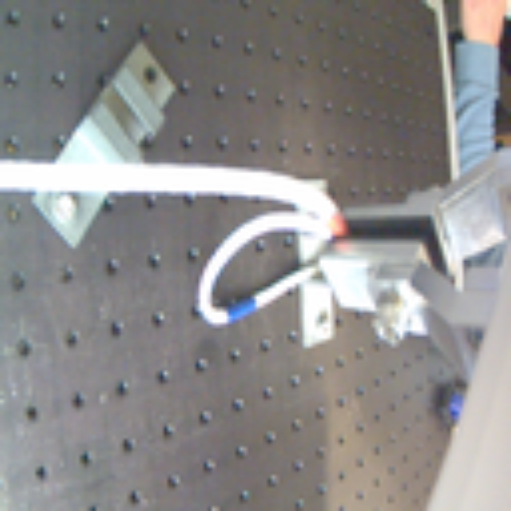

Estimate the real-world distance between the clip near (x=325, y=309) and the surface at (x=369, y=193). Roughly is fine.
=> ~0.10m
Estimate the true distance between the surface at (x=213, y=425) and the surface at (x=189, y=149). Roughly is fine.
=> ~0.13m
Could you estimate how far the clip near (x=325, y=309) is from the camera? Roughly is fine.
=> ~0.32m
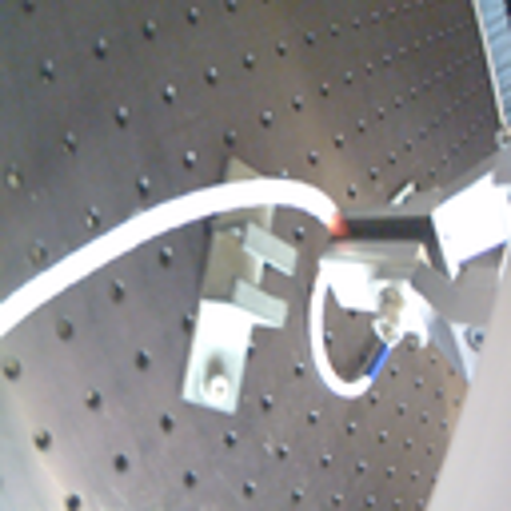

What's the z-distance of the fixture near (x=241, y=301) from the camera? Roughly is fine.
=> ~0.18m
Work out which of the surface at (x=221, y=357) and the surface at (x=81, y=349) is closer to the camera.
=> the surface at (x=81, y=349)
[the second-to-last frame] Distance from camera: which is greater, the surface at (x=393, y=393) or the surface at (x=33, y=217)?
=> the surface at (x=393, y=393)
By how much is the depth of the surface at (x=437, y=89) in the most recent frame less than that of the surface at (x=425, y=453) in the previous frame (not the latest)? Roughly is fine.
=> 0.10m
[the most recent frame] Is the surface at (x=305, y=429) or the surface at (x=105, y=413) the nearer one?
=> the surface at (x=105, y=413)
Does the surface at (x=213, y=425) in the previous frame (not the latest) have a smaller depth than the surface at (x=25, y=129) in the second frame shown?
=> no
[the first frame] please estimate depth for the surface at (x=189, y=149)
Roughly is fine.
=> ~0.25m
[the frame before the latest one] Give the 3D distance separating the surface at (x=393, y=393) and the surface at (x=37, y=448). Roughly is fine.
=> ~0.31m
